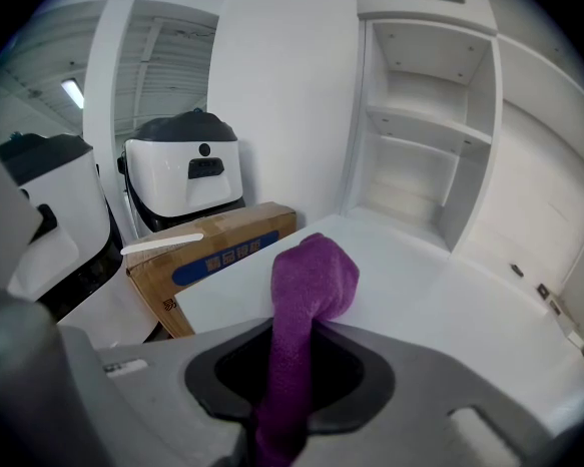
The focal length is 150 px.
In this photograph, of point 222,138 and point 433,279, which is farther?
point 222,138

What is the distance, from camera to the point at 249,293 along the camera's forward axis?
14.1cm

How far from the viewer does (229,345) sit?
61mm

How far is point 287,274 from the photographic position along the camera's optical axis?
0.343 feet

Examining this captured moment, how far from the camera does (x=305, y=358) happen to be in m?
0.076

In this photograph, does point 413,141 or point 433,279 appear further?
point 413,141

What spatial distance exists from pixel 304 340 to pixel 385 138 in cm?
57.1

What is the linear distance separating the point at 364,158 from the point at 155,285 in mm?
602

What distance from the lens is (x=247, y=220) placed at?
1.630 ft

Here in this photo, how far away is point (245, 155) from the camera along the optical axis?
871 millimetres

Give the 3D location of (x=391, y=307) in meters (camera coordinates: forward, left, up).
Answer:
(0.133, -0.106, -0.077)

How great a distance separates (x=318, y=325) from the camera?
8.8cm

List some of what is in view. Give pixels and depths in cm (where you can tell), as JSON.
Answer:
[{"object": "cloth", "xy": [314, 277], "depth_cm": 10.2}, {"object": "cardboard box", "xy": [216, 252], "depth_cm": 41.2}, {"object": "table", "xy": [452, 298]}]

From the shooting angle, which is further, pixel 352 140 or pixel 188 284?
pixel 188 284

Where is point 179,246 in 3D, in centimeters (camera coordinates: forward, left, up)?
(33.1, 28.3, -2.8)

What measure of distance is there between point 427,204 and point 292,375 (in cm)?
56.3

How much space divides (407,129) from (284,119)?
21.64 inches

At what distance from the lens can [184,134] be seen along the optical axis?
445 mm
